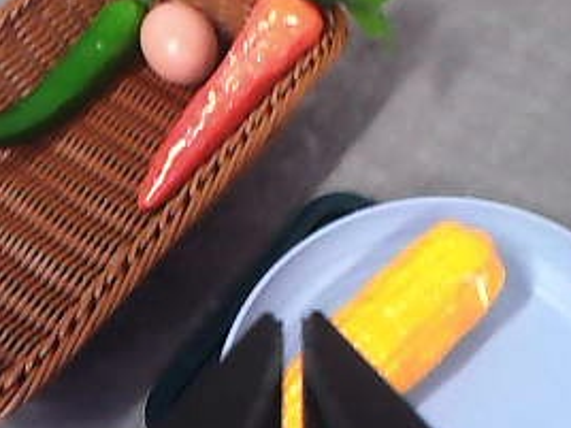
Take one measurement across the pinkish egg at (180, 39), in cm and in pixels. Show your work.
True span ≈ 4.4 cm
Opposite edges: (158, 74), (199, 12)
Span in the image = √((199 − 158)² + (74 − 12)²) = 74 px
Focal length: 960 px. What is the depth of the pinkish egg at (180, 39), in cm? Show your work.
Depth = focal length × true span / span in the image = 960 × 4.4 / 74 = 57.1 cm
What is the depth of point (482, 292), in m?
0.425
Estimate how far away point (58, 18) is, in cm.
58.6
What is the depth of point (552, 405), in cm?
42.3
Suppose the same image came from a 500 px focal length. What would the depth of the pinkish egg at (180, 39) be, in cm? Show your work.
Depth = focal length × true span / span in the image = 500 × 4.4 / 74 = 29.7 cm
